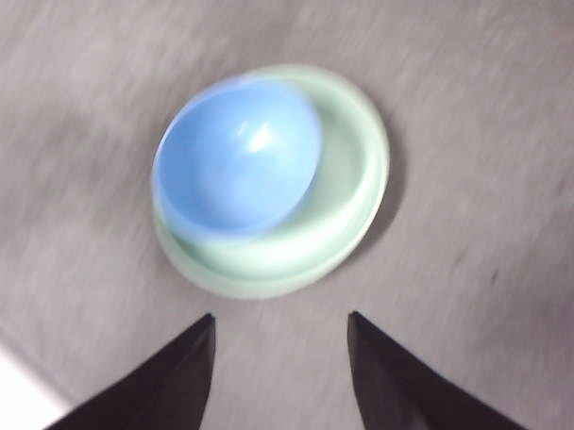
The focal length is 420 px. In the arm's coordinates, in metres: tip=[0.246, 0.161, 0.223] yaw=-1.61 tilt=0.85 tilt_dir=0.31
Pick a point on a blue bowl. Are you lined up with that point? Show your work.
Blue bowl: pixel (237, 157)
Where the gripper would land if it went straight down: (383, 377)
Gap right in the image ≈ -0.109 m
Gap up in the image ≈ 0.187 m
Image right, in the arm's axes = (cos(yaw), sin(yaw)) = (cos(-1.61), sin(-1.61)) = (-0.039, -0.999)
Image up, in the arm's axes = (-sin(yaw), cos(yaw)) = (0.999, -0.039)
Move = gap right × image right + gap up × image up = -0.109 × (-0.039, -0.999) + 0.187 × (0.999, -0.039) = (0.191, 0.102) m
Goal = tip + move = (0.246, 0.161) + (0.191, 0.102) = (0.437, 0.263) m
Length of the move = √(0.191² + 0.102²) = 0.217 m
Lined up (within 0.02 m)? 0.217 ≥ 0.02, so no
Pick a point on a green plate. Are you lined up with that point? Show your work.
Green plate: pixel (277, 263)
Where the gripper would land if it went straight down: (383, 377)
Gap right in the image ≈ -0.075 m
Gap up in the image ≈ 0.086 m
Image right, in the arm's axes = (cos(yaw), sin(yaw)) = (cos(-1.61), sin(-1.61)) = (-0.039, -0.999)
Image up, in the arm's axes = (-sin(yaw), cos(yaw)) = (0.999, -0.039)
Move = gap right × image right + gap up × image up = -0.075 × (-0.039, -0.999) + 0.086 × (0.999, -0.039) = (0.089, 0.072) m
Goal = tip + move = (0.246, 0.161) + (0.089, 0.072) = (0.335, 0.233) m
Length of the move = √(0.089² + 0.072²) = 0.114 m
Lined up (within 0.02 m)? 0.114 ≥ 0.02, so no
